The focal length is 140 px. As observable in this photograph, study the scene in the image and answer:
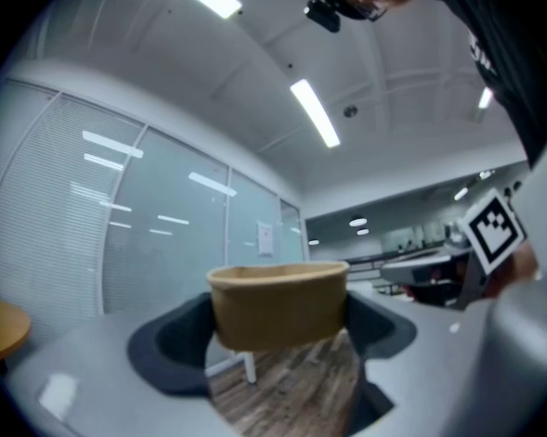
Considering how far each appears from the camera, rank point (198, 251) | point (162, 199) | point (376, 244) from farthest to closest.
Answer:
1. point (376, 244)
2. point (198, 251)
3. point (162, 199)

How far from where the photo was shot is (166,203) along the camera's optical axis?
106.2 centimetres

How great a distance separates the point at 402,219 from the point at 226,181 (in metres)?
6.605

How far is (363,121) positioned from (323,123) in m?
1.528

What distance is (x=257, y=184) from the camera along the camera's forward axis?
2.165m

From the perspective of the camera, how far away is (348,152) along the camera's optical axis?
290.6cm

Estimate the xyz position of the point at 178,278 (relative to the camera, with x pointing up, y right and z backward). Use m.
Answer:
(-0.497, -0.796, -0.991)

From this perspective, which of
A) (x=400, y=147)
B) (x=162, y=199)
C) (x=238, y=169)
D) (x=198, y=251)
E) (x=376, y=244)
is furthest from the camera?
(x=376, y=244)

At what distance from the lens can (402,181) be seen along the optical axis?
6.822 ft

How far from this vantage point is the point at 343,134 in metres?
2.680

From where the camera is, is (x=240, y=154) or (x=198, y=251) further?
(x=240, y=154)

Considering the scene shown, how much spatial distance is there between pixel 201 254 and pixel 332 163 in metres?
3.292

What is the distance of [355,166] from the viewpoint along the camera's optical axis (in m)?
2.755

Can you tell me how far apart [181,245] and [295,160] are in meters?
3.138

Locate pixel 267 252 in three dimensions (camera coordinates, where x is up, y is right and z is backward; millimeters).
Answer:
(-493, -82, -1965)

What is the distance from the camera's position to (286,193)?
2.879 m

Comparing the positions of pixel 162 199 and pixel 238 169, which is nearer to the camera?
pixel 162 199

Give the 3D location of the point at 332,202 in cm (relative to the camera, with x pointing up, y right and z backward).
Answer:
(35.5, 130.5, -292.0)

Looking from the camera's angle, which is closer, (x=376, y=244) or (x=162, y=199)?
(x=162, y=199)

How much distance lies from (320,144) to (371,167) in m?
1.226

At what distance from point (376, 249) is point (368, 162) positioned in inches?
175.40

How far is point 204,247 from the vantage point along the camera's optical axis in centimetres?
126.2

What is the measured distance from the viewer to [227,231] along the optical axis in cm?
150.5
